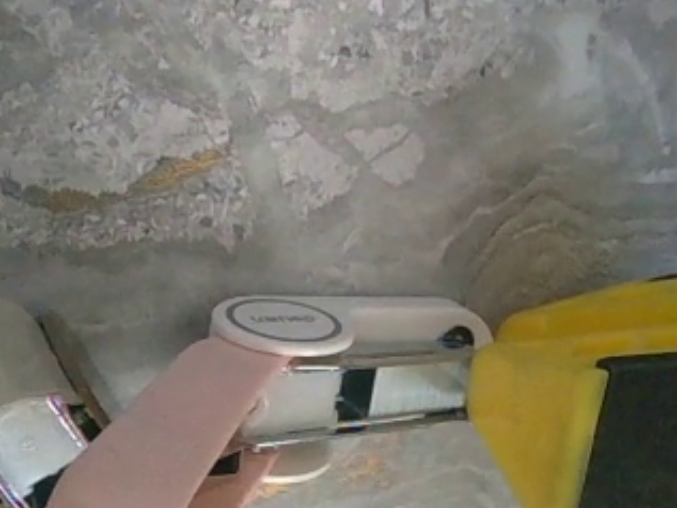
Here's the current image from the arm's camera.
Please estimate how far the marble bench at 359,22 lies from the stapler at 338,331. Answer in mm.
Around 57 millimetres.
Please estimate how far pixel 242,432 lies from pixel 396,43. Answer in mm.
Around 78 millimetres.
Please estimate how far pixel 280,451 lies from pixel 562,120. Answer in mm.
Around 93 millimetres.
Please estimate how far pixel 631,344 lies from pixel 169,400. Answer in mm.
Around 80 millimetres.
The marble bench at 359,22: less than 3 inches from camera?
No.
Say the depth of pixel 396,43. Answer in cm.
Around 16.2 centimetres.
